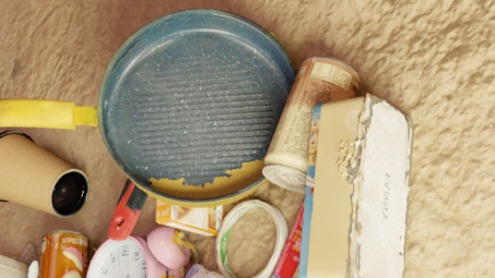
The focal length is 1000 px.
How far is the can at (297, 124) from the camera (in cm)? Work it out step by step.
Edge pixels: (338, 60), (276, 185)
Physical size ≈ 12.8 cm
Size in the image = sqrt((338 - 276)^2 + (185 - 60)^2) = 140 px
Distance = focal length * physical size / size in the image = 1000 * 12.8 / 140 = 91.4 cm
